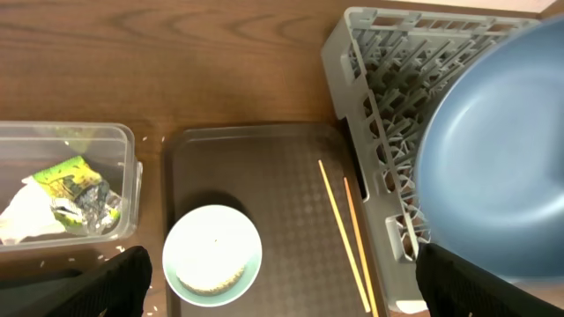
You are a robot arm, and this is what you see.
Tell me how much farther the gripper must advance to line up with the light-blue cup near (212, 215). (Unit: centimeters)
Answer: 23.5
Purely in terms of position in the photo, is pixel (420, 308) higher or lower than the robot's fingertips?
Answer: lower
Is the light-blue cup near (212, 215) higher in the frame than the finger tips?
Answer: yes
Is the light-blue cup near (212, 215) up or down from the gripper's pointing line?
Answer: down
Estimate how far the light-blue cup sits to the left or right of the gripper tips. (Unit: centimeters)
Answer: left: 9.3
